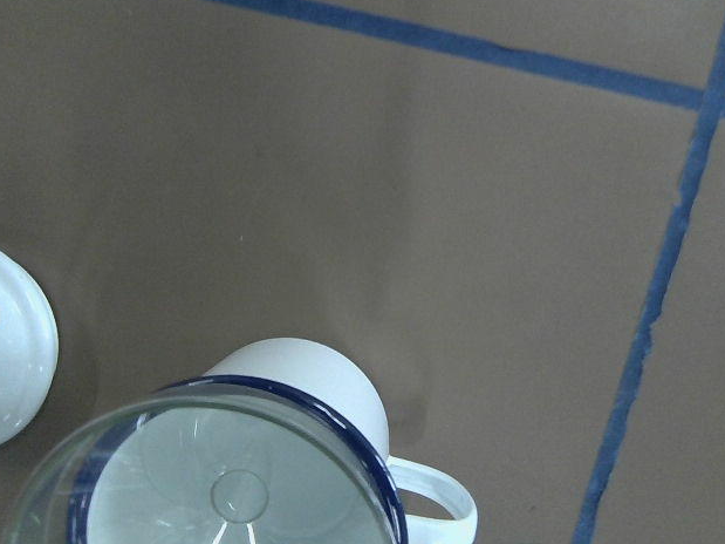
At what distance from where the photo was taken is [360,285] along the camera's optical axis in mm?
259

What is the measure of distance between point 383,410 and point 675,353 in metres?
0.139

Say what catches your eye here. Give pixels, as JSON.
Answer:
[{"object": "funnel", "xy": [223, 483]}]

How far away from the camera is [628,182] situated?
0.811 feet

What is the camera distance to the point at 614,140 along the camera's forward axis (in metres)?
0.246

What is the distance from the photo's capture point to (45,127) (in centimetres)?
26.1

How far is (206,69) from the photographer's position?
0.833ft

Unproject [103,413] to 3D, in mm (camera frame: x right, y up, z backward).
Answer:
(-130, -71, -274)

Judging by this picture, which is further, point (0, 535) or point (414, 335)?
point (0, 535)

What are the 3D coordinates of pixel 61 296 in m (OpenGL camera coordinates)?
(-0.149, -0.012, -0.269)

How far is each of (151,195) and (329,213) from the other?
3.39 inches

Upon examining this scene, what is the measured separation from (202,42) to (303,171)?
0.076m

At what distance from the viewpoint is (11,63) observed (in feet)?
0.851

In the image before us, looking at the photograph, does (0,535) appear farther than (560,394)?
Yes

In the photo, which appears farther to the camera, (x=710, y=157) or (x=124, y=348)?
(x=124, y=348)

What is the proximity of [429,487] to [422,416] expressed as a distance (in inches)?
1.31

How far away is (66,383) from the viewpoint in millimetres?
273

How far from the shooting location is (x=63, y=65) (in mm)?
258
